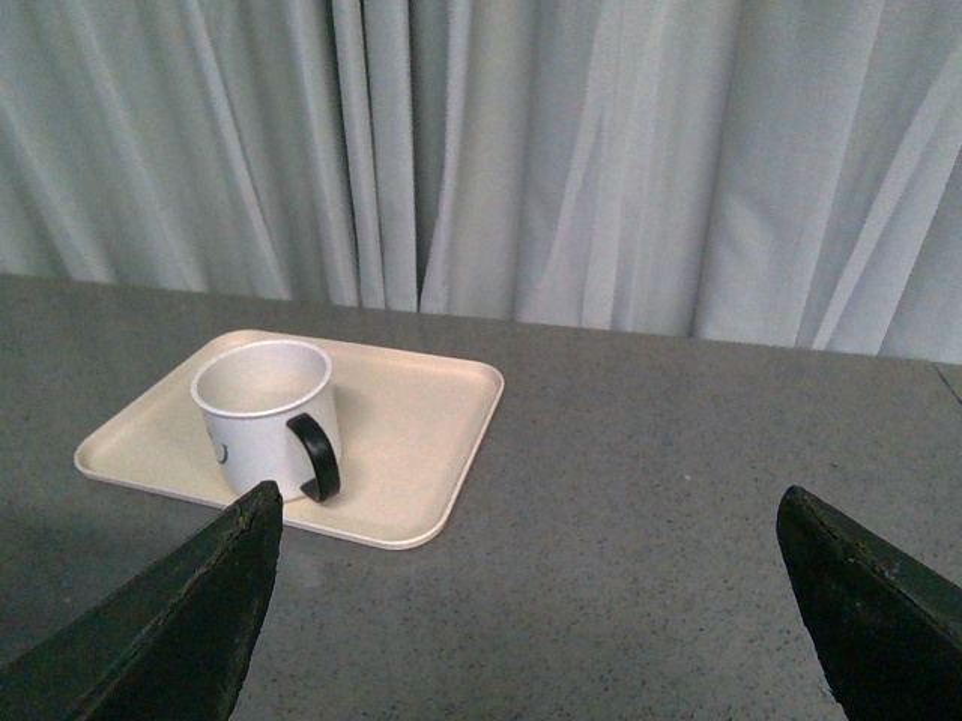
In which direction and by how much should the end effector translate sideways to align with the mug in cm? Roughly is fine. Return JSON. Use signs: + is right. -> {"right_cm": -18}
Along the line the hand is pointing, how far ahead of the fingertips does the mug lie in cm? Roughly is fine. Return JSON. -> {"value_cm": 32}
